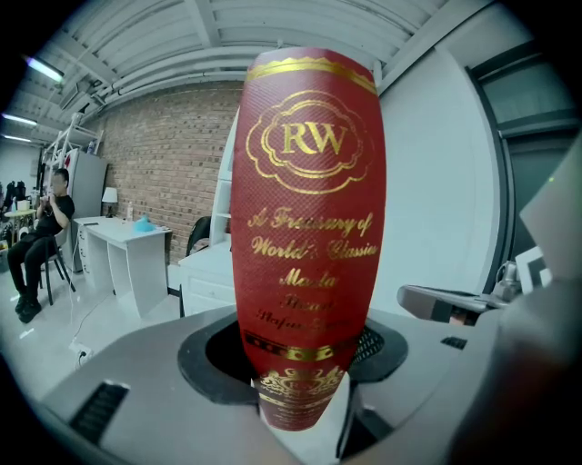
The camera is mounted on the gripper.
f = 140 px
Between the point at (195, 170) and the point at (250, 166), the greater distance from the camera belongs to the point at (195, 170).
Between the point at (208, 136) and the point at (205, 286), the greater distance from the camera belongs to the point at (208, 136).
Between the point at (395, 267) and the point at (188, 204), the greater distance from the camera belongs to the point at (188, 204).
